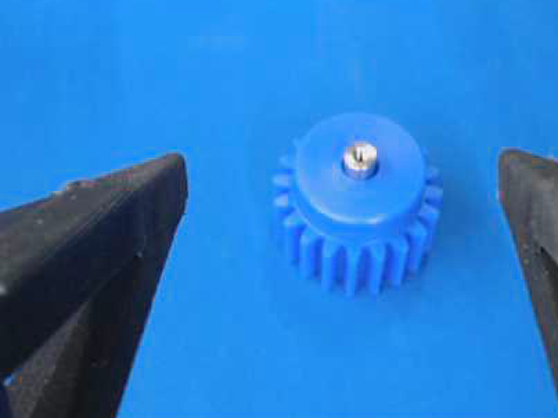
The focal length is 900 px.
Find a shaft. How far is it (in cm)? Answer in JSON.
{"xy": [359, 155], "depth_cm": 33.1}
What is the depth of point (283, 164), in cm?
34.6
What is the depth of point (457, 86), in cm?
41.0
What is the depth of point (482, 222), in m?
0.370
